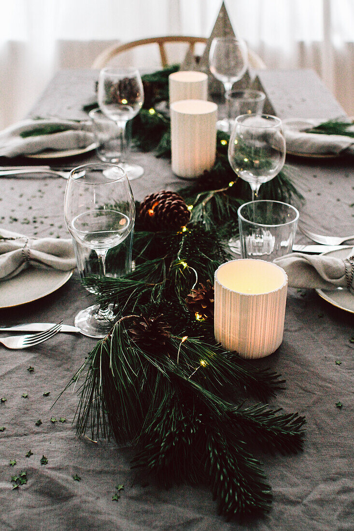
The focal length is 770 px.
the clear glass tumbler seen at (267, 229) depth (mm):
901
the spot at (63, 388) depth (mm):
810
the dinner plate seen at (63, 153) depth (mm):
1368
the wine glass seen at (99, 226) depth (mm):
880
